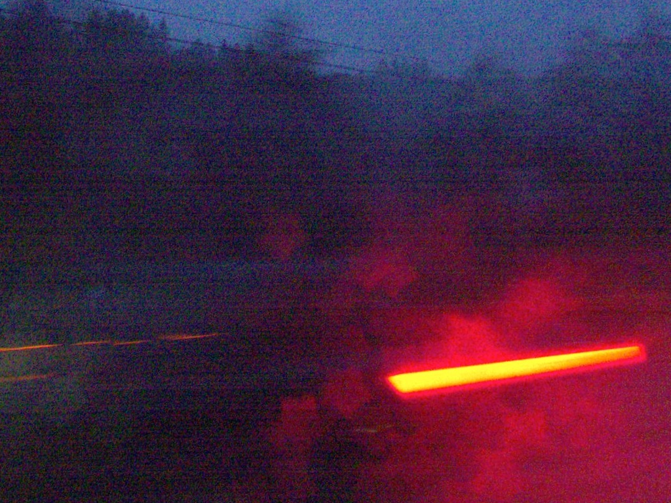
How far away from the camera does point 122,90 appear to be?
3561cm

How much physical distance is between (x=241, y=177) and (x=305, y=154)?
2834 millimetres

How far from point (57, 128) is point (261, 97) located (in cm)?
1211

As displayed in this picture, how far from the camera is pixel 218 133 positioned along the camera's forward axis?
2641cm

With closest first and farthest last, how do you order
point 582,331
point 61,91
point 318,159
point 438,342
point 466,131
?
1. point 438,342
2. point 582,331
3. point 318,159
4. point 61,91
5. point 466,131

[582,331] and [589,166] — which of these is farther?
[589,166]

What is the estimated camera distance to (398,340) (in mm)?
3168

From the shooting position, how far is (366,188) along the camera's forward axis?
2829 centimetres

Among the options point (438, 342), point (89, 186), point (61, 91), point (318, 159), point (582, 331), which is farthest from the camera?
point (89, 186)

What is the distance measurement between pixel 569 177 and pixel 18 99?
31.8 metres

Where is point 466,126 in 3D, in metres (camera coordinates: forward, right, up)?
(55.86, 11.01, 10.19)

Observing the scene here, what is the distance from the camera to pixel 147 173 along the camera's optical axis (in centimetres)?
3816

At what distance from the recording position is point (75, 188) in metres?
34.3

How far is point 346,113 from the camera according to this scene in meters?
33.0

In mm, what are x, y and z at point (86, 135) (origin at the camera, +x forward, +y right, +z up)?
(34389, -13790, 6164)

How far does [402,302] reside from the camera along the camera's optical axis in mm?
3231

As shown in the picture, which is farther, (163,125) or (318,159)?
(163,125)

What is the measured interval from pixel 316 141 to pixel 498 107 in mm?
34402

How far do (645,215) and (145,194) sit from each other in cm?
2928

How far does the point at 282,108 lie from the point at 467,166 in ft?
58.1

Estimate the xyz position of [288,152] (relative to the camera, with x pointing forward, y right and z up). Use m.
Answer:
(27.74, -2.07, 4.11)

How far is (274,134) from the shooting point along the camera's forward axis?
25246 mm

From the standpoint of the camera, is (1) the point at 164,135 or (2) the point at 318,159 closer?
(2) the point at 318,159
